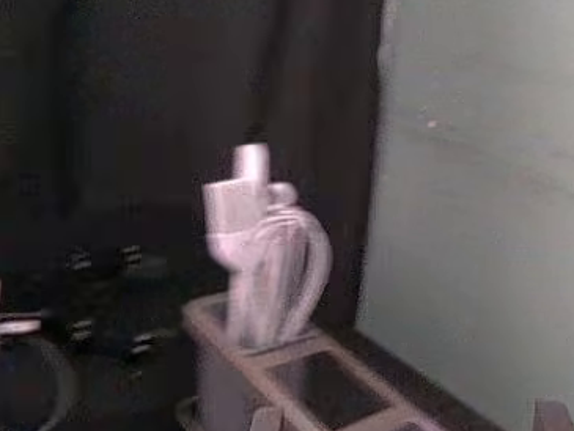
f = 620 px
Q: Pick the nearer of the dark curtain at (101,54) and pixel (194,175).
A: the dark curtain at (101,54)
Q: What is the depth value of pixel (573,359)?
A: 830 mm
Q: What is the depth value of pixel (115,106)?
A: 913 mm
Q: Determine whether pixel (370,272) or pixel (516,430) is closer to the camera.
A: pixel (516,430)
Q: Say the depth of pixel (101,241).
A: 886 mm
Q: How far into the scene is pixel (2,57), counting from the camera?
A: 804 mm
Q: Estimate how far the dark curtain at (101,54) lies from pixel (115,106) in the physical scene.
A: 76 mm
